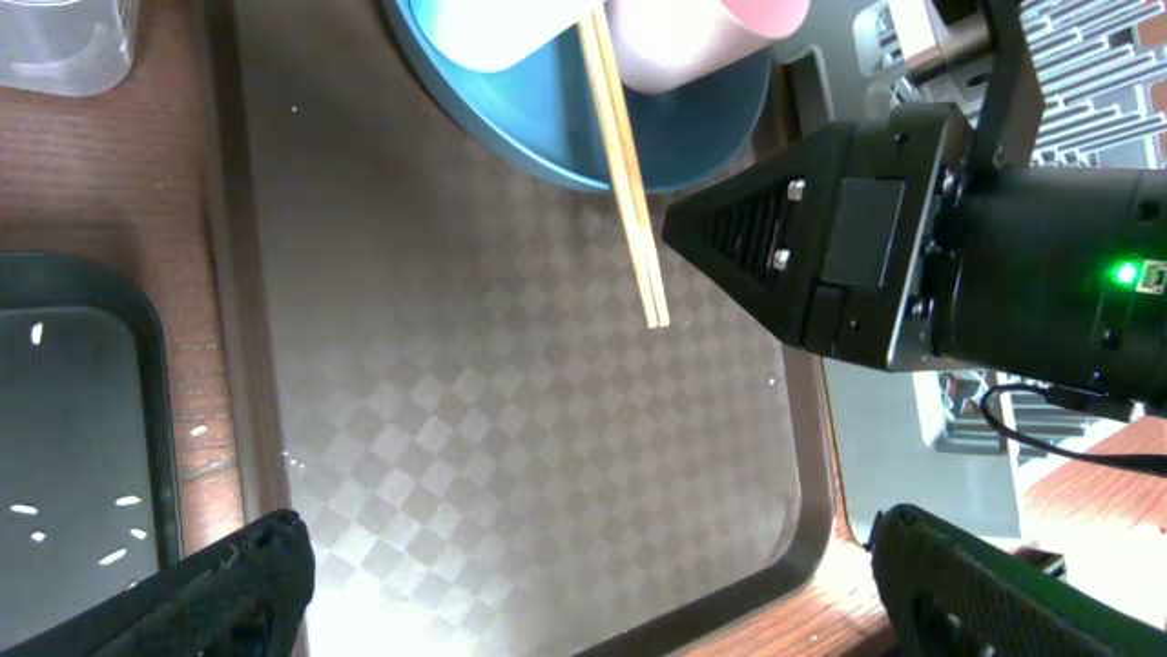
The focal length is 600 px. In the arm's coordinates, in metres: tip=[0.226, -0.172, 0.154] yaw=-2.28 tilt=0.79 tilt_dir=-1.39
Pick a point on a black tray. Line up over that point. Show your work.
Black tray: at (86, 435)
Going straight down, the gripper lands at: (362, 460)
Error right in the picture: about -0.084 m
Error up in the picture: about 0.011 m
Picture right, in the arm's axes = (cos(yaw), sin(yaw)) = (cos(-2.28), sin(-2.28)) = (-0.651, -0.759)
Picture up, in the arm's axes = (-sin(yaw), cos(yaw)) = (0.759, -0.651)
Move = error right * picture right + error up * picture up = -0.084 * (-0.651, -0.759) + 0.011 * (0.759, -0.651) = (0.063, 0.057) m
Goal = tip + move = (0.226, -0.172) + (0.063, 0.057) = (0.289, -0.115) m
Distance to move = sqrt(0.063^2 + 0.057^2) = 0.085 m
Lined up before moving (within 0.02 m)? 0.085 >= 0.02, so no
